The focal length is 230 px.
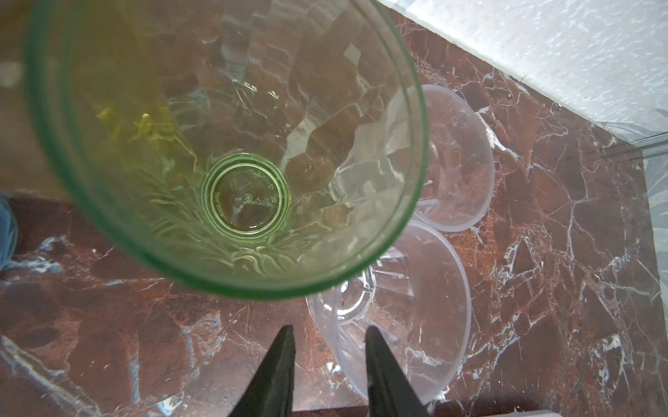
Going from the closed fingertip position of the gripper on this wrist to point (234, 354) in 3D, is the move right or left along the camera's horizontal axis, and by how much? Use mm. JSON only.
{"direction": "left", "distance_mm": 68}

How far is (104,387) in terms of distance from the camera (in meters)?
0.138

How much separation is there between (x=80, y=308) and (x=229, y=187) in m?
0.107

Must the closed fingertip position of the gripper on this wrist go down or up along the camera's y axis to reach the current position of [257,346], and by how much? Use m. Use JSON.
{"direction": "down", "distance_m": 0.043}

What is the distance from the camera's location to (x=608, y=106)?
40.5 cm

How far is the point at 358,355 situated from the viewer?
0.190 m

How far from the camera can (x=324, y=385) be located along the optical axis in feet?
0.600

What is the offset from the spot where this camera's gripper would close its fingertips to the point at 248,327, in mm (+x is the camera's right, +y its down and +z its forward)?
(-60, 30, 75)

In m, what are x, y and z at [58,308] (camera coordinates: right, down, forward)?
(-0.158, 0.054, 0.135)

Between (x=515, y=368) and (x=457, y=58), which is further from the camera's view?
(x=457, y=58)

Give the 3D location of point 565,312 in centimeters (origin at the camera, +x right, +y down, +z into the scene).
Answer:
(30.6, 12.9, 30.8)

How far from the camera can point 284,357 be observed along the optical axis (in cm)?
7.5

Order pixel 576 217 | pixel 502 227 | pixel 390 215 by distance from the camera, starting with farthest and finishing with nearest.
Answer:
pixel 576 217
pixel 502 227
pixel 390 215

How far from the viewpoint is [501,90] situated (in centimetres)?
32.0

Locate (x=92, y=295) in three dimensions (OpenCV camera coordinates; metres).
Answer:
(-0.145, 0.050, 0.141)

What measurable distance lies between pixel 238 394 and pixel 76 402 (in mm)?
87

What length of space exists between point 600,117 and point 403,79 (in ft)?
1.956

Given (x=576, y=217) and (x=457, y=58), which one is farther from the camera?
(x=576, y=217)

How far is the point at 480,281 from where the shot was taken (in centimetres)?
25.9

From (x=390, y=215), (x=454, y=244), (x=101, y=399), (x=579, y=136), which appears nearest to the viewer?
(x=390, y=215)

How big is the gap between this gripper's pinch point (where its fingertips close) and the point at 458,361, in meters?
0.077

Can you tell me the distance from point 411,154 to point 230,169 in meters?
0.147

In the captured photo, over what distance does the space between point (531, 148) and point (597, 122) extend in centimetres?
24.3

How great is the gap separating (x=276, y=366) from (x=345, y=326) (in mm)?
133

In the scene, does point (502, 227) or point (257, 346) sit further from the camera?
point (502, 227)

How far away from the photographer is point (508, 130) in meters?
0.315

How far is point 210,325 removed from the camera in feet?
0.528
